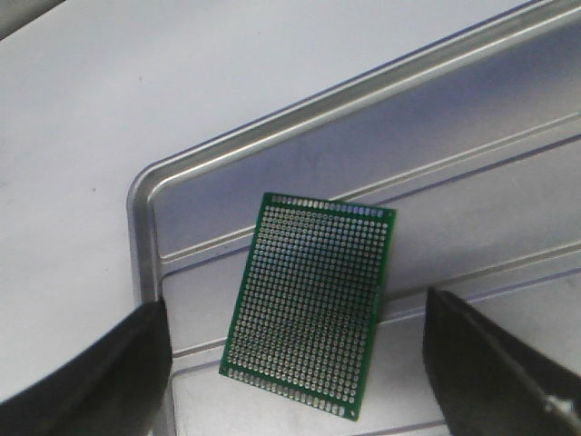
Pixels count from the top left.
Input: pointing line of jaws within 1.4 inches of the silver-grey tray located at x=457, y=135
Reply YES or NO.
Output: NO
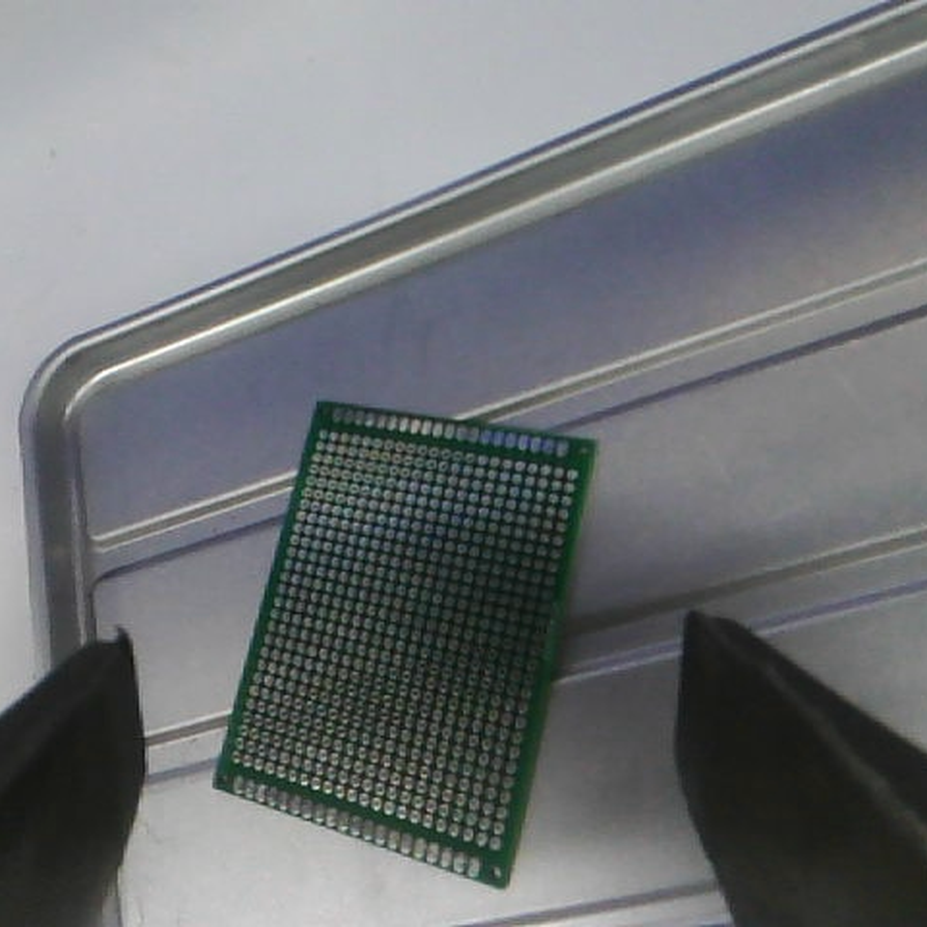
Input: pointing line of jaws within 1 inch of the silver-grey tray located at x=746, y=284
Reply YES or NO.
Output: NO
